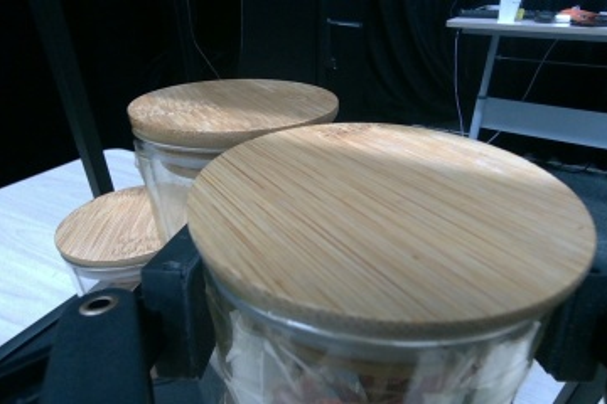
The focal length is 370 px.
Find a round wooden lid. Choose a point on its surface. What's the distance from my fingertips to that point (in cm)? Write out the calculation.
Where the fingertips would meet: pixel (357, 223), depth ≈ 11.2 cm
Round wooden lid: pixel (385, 231), depth ≈ 6.4 cm
Forward = object depth - fingertip depth = 6.4 - 11.2 = -4.8 cm
Right of the fingertips ≈ 0.1 cm
Down from the fingertips ≈ -0.1 cm
Distance = √(forward² + right² + down²) = √((-4.8)² + 0.1² + (-0.1)²) = 4.8 cm
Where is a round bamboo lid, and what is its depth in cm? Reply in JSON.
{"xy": [107, 233], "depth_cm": 16.6}
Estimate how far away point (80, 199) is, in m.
0.394
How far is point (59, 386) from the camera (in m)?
0.048
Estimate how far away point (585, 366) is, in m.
0.073
